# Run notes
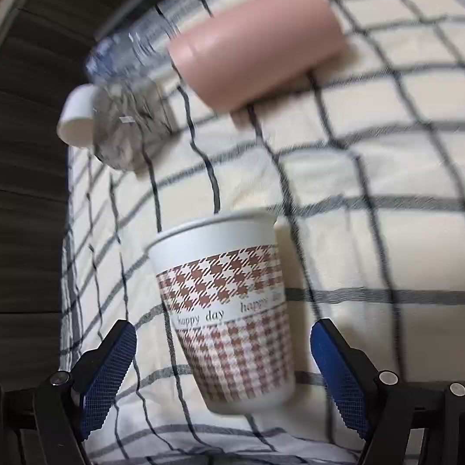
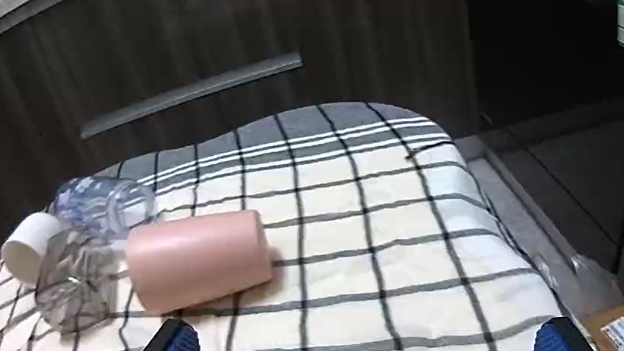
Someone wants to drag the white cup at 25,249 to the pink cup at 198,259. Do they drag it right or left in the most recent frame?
right

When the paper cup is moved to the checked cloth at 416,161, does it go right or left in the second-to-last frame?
right

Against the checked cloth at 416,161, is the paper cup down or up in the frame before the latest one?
down

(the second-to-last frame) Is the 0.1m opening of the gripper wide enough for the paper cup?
yes

